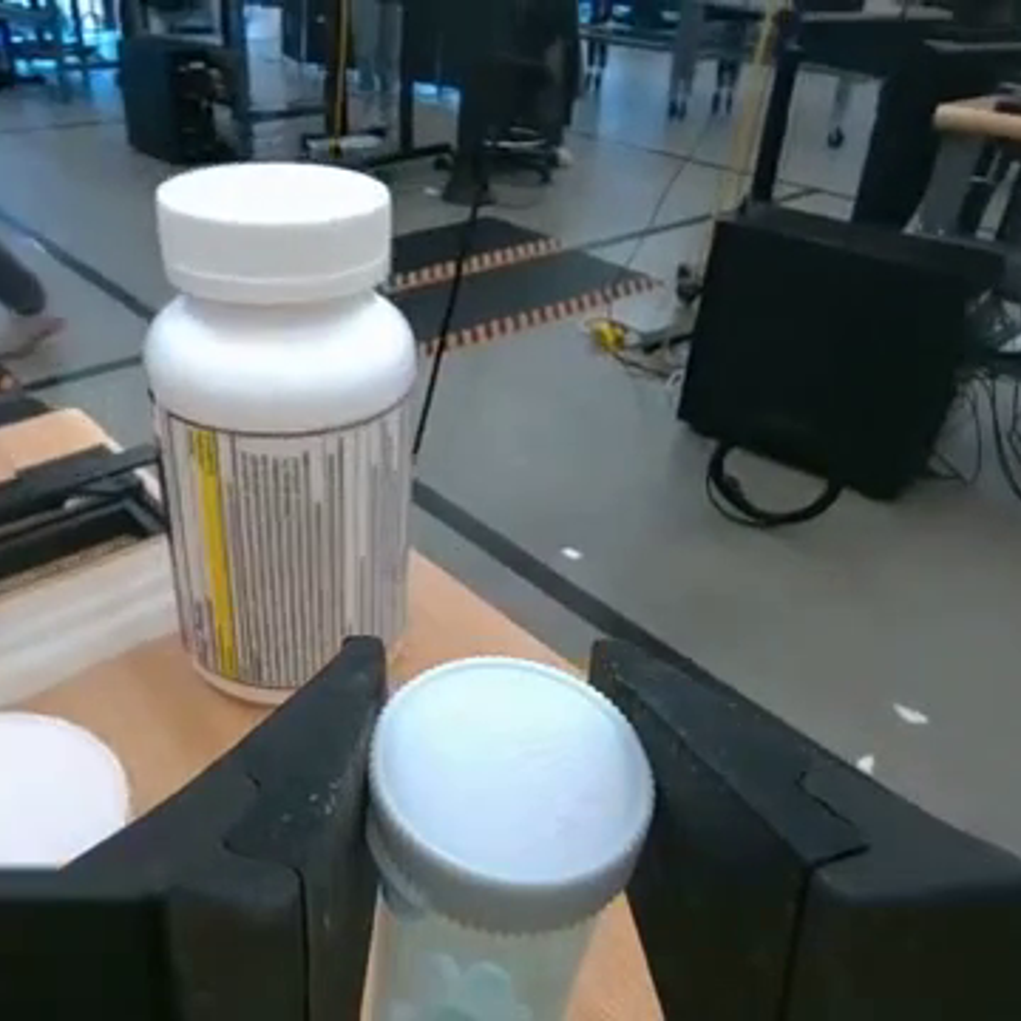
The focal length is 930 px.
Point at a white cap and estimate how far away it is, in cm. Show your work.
Position in the image: (503, 781)
Edge pixels: (370, 795), (653, 795)
Apparent span = 653 - 370 = 283 px
Actual span: about 2.5 cm
Depth = focal length * actual span / apparent span = 930 * 2.5 / 283 = 8.2 cm
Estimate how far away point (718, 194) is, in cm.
412.8
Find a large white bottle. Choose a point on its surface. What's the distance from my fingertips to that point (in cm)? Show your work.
Where the fingertips would meet: at (504, 670), depth: about 10.9 cm
Large white bottle: at (270, 426), depth: about 20.7 cm
Ahead = object depth - fingertip depth = 20.7 - 10.9 = 9.8 cm
Right of the fingertips: about -4.3 cm
Down from the fingertips: about -3.8 cm
Straight-line distance = sqrt(ahead^2 + right^2 + down^2) = sqrt(9.8^2 + (-4.3)^2 + (-3.8)^2) = 11.4 cm
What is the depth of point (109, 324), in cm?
292.9
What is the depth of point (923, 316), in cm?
193.9
